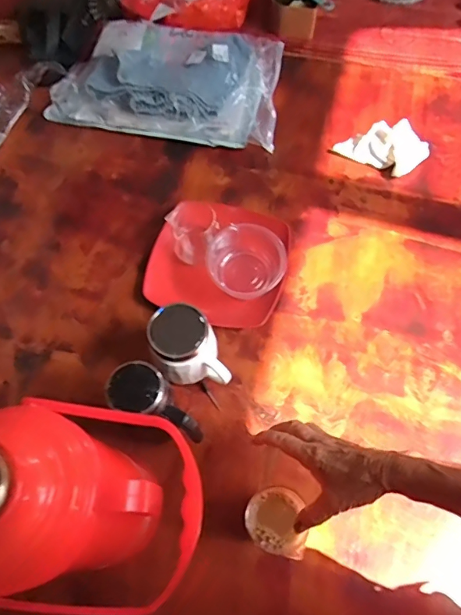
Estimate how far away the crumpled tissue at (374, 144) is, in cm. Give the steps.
Edges: (330, 150), (430, 150)
True size ≈ 17.4 cm
Apparent size = 430 - 330 = 100 px
Focal length ≈ 460 px
Distance = focal length · true size / apparent size = 460 · 17.4 / 100 = 80.0 cm
